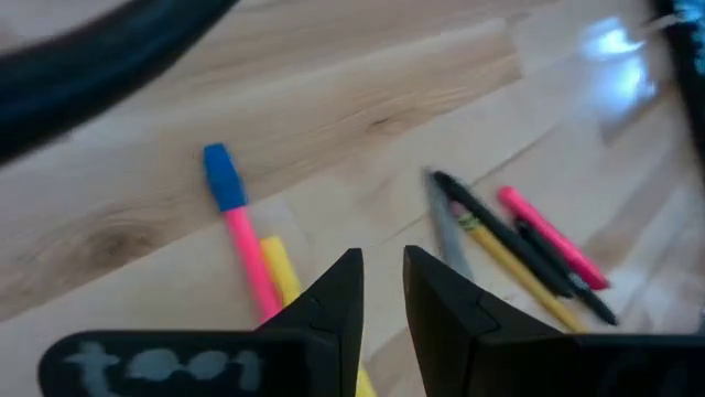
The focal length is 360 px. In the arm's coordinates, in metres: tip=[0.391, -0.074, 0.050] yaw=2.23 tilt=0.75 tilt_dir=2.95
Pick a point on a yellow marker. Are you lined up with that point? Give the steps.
Yellow marker: pixel (281, 268)
Going straight down, the gripper lands at: (306, 258)
Error right in the picture ≈ -0.014 m
Error up in the picture ≈ -0.003 m
Picture right, in the arm's axes = (cos(yaw), sin(yaw)) = (cos(2.23), sin(2.23)) = (-0.612, 0.790)
Picture up, in the arm's axes = (-sin(yaw), cos(yaw)) = (-0.790, -0.612)
Move = error right * picture right + error up * picture up = -0.014 * (-0.612, 0.790) + (-0.003) * (-0.790, -0.612) = (0.011, -0.009) m
New position = tip + move = (0.391, -0.074) + (0.011, -0.009) = (0.402, -0.083) m
Distance to move = sqrt(0.011^2 + (-0.009)^2) = 0.014 m
Lined up (within 0.02 m)? 0.014 < 0.02, so yes
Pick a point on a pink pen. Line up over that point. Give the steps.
Pink pen: pixel (237, 236)
Going straight down, the gripper lands at: (306, 258)
Error right in the picture ≈ -0.030 m
Error up in the picture ≈ 0.010 m
Picture right, in the arm's axes = (cos(yaw), sin(yaw)) = (cos(2.23), sin(2.23)) = (-0.612, 0.790)
Picture up, in the arm's axes = (-sin(yaw), cos(yaw)) = (-0.790, -0.612)
Move = error right * picture right + error up * picture up = -0.030 * (-0.612, 0.790) + 0.010 * (-0.790, -0.612) = (0.010, -0.030) m
New position = tip + move = (0.391, -0.074) + (0.010, -0.030) = (0.401, -0.104) m
Distance to move = sqrt(0.010^2 + (-0.030)^2) = 0.032 m
Lined up already (within 0.02 m)? 0.032 >= 0.02, so no
